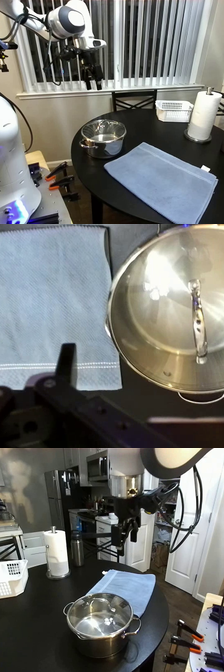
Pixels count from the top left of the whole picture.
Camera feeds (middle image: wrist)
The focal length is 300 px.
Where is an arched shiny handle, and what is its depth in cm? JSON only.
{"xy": [197, 320], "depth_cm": 35.9}
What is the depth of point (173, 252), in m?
0.489
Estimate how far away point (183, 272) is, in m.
0.501
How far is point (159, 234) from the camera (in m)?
0.373
